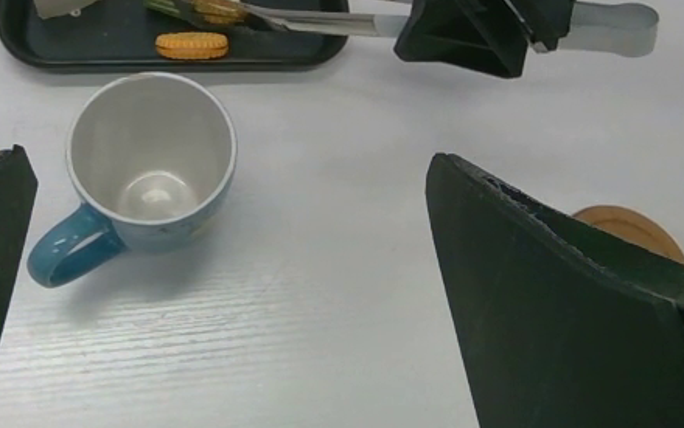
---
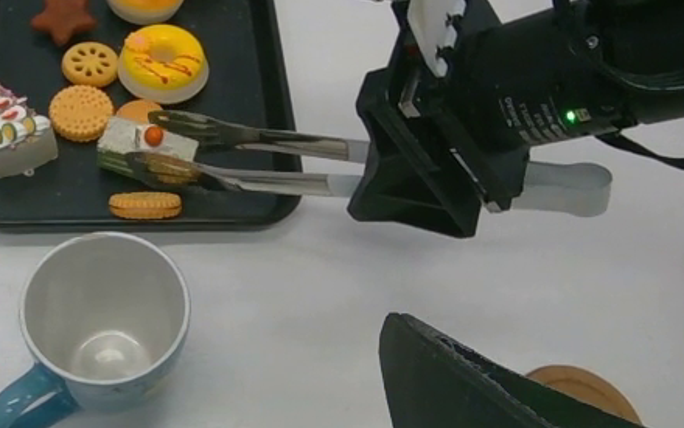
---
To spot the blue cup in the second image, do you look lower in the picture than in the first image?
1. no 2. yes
2
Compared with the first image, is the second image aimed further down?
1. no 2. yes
1
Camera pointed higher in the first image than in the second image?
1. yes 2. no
2
